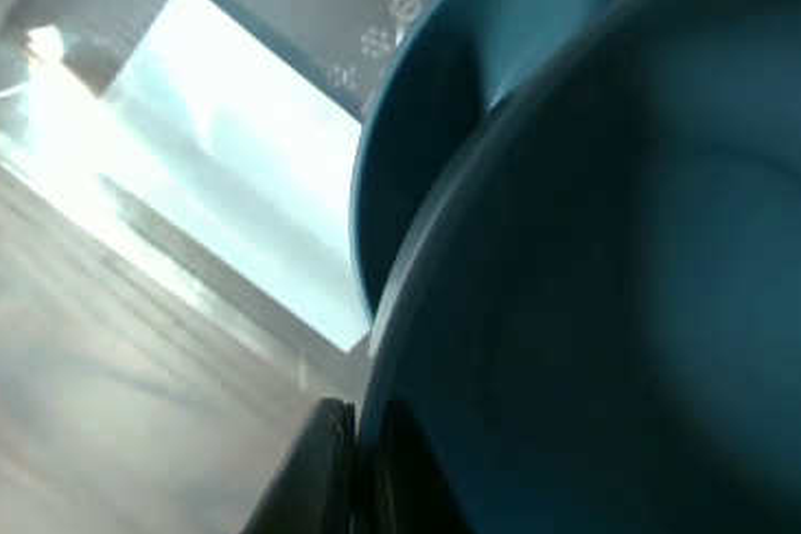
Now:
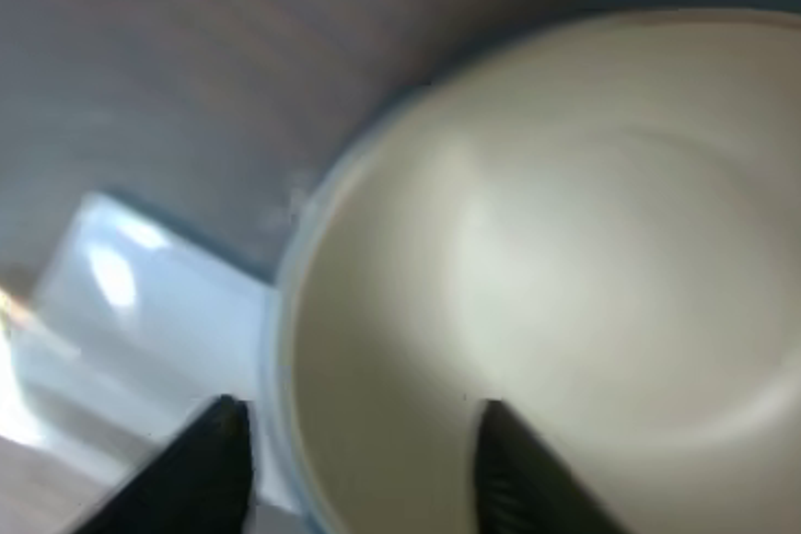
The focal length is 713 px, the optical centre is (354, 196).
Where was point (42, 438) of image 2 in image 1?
[105, 228]
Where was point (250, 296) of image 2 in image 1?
[332, 122]
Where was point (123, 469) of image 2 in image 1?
[179, 273]
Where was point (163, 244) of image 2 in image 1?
[248, 49]
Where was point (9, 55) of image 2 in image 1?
out of view
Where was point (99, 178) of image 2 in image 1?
out of view
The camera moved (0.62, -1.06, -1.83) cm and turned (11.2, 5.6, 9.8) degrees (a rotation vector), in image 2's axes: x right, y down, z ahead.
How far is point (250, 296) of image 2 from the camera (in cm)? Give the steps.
In image 1: (332, 122)
Lens distortion: small
Without the rotation = (332, 122) rotated by (-11.2, -5.6, -9.8) degrees = (262, 272)
Disparity in y = 272 - 296 = -24 px
Pixels from centre = 272 - 196 = 76 px
Depth = (focal length × move down - pixels from centre × move ahead) / disparity = (713 × (-1.06) - 76 × (-1.83)) / (-24) = (-755.78 - (-139.08)) / (-24) = -616.7 / (-24) = 25.7 cm
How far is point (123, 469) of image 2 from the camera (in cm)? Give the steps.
In image 1: (179, 273)
Lens distortion: small
Without the rotation = (179, 273) rotated by (-11.2, -5.6, -9.8) degrees = (123, 461)
Disparity in y = 461 - 469 = -8 px, too small to triangulate
Depth ≈ 26.1 cm
